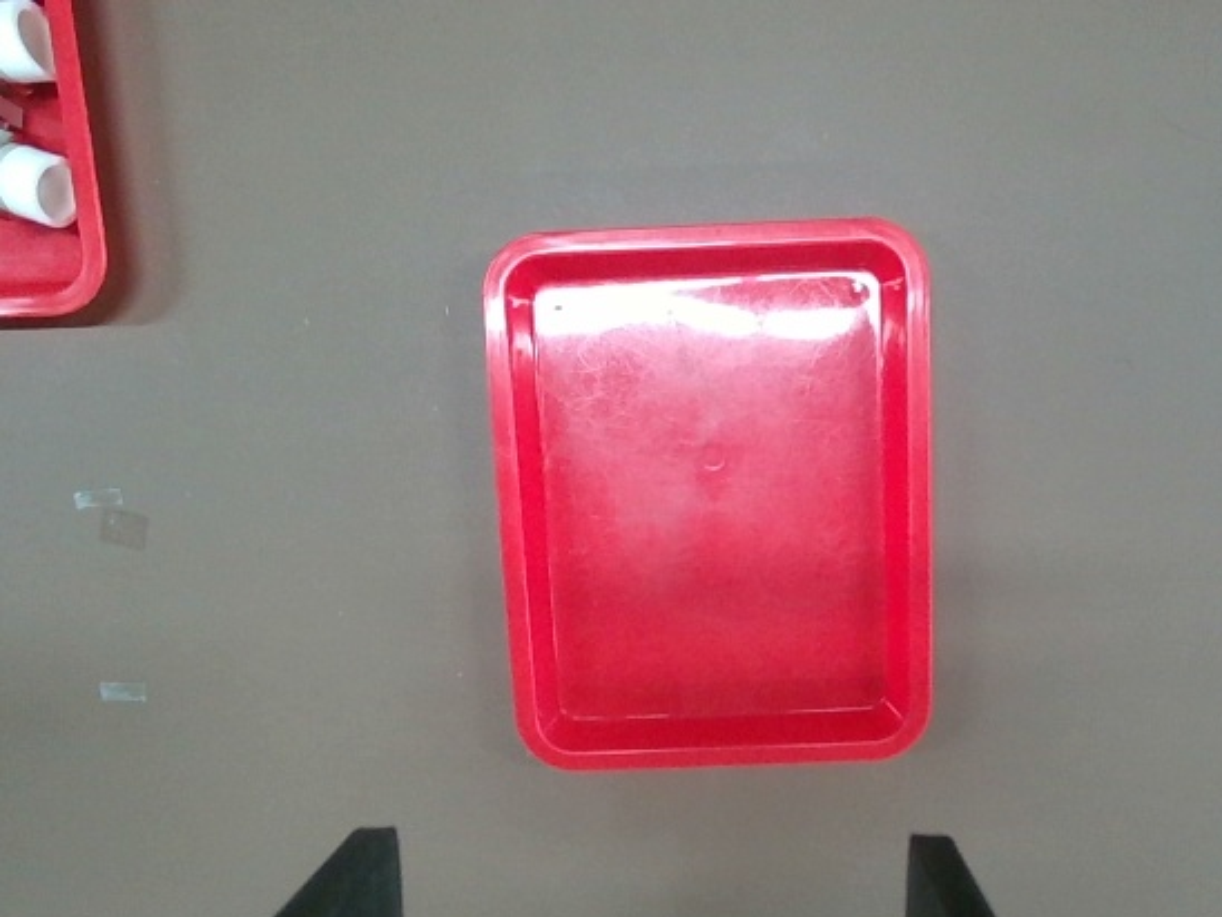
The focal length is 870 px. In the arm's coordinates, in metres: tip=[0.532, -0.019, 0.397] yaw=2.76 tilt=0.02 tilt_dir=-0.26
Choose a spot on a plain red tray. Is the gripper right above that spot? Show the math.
Plain red tray: at (710, 413)
Going straight down, the gripper lands at: (708, 557)
Offset right in the picture ≈ 0.002 m
Offset up in the picture ≈ 0.092 m
Picture right, in the arm's axes = (cos(yaw), sin(yaw)) = (cos(2.76), sin(2.76)) = (-0.928, 0.372)
Picture up, in the arm's axes = (-sin(yaw), cos(yaw)) = (-0.372, -0.928)
Move = offset right · picture right + offset up · picture up = 0.002 · (-0.928, 0.372) + 0.092 · (-0.372, -0.928) = (-0.036, -0.085) m
Target = tip + move = (0.532, -0.019) + (-0.036, -0.085) = (0.496, -0.104) m
Length of the move = √((-0.036)² + (-0.085)²) = 0.092 m
Lined up (within 0.02 m)? 0.092 ≥ 0.02, so no
